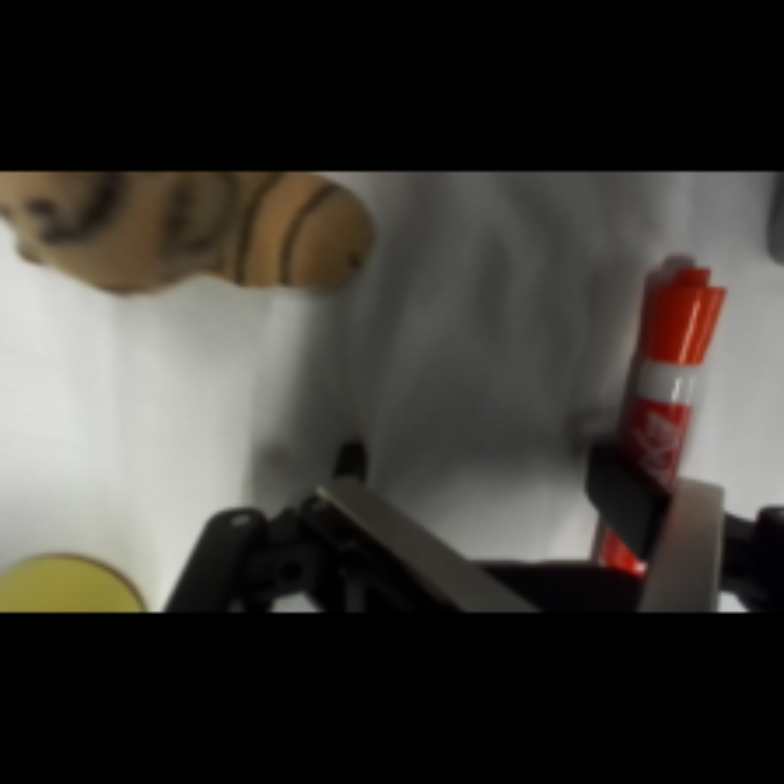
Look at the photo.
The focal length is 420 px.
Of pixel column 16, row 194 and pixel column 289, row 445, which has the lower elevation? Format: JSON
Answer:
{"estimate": "pixel column 289, row 445"}
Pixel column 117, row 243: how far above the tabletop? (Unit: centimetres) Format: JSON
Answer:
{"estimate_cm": 7.2}
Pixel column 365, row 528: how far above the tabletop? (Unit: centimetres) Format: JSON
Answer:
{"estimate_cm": 5.7}
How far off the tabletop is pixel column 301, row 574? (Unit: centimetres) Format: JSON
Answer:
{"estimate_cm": 5.0}
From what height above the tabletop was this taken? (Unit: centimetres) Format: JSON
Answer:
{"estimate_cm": 13.7}
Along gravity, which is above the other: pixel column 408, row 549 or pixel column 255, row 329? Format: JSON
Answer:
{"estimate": "pixel column 408, row 549"}
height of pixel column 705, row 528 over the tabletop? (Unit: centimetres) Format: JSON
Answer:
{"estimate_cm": 5.9}
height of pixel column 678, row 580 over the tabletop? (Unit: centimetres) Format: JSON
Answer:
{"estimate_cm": 7.6}
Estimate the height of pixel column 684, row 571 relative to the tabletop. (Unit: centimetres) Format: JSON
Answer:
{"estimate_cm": 7.3}
